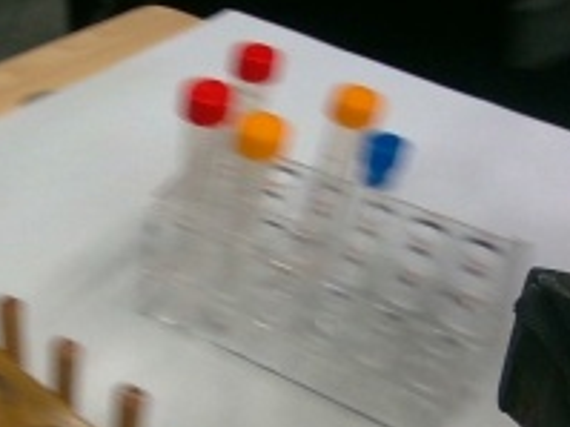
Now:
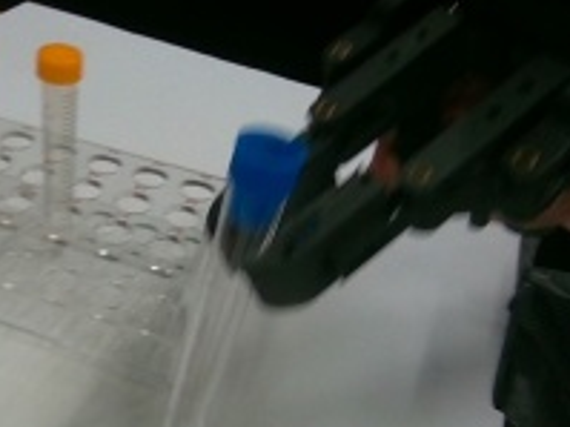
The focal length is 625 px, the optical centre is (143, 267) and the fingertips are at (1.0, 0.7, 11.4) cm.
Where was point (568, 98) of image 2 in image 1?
out of view
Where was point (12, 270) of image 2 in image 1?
[271, 310]
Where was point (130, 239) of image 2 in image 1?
[413, 298]
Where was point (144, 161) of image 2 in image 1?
[416, 211]
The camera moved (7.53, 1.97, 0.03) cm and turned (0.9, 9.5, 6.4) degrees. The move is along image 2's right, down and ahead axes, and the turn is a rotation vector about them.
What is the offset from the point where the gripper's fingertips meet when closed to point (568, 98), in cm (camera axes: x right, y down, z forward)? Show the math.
Same point in image 1: out of view, so can't triangulate
Depth by eye ≈ 13.8 cm
Right of the camera = (x - centre x) × depth / focal length = (568 - 143) × 13.8 / 625 = 9.4 cm
Down from the camera = (y - centre y) × depth / focal length = (98 - 267) × 13.8 / 625 = -3.7 cm
From the fingertips = (right, down, depth) - fingertips = (9.4, -3.7, 13.8) - (1.0, 0.7, 11.4) = (8.4, -4.4, 2.4) cm
If I closed now, would that point be between the fingertips? no
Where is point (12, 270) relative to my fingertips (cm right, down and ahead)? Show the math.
Same point in image 1: (271, 310)
Lens distortion: small
With the camera's turn undone = (271, 310) rotated by (-0.9, -9.5, -6.4) degrees = (170, 310)
Disparity in x = 170 - 12 = 158 px
Pixels from centre = 170 - 143 = 27 px
Depth = (focal length × move right - pixels from centre × move ahead) / disparity = (625 × 7.53 - 27 × 0.03) / 158 = (4706.25 - 0.81) / 158 = 4705.44 / 158 = 29.8 cm
Right of the camera = (x - centre x) × depth / focal length = (12 - 143) × 29.8 / 625 = -6.2 cm
Down from the camera = (y - centre y) × depth / focal length = (270 - 267) × 29.8 / 625 = 0.1 cm
From the fingertips = (right, down, depth) - fingertips = (-6.2, 0.1, 29.8) - (1.0, 0.7, 11.4) = (-7.2, -0.6, 18.4) cm
If I closed now, would that point be between the fingertips? no
